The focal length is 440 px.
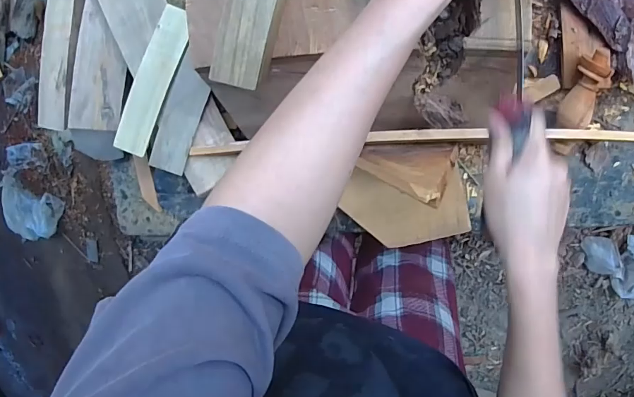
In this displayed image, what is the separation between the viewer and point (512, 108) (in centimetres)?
32.4

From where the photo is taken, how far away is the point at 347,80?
0.834ft

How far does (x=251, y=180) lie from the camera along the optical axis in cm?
23.6

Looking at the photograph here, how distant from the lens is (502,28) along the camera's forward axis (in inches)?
13.27

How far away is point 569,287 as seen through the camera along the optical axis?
1265mm

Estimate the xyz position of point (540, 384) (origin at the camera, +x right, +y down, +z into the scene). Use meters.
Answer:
(0.187, 0.160, 0.311)

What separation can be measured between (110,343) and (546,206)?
1.029 feet

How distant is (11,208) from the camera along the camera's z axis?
4.833 ft

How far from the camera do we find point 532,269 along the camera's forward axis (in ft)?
1.01

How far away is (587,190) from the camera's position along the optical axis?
52.8 cm

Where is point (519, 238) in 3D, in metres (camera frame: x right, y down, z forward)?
(0.157, 0.030, 0.311)

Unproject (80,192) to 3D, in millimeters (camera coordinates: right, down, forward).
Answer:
(-849, -34, 1381)

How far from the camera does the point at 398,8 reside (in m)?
0.27

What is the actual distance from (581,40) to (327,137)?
40.5 centimetres

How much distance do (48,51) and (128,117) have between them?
8.62 inches
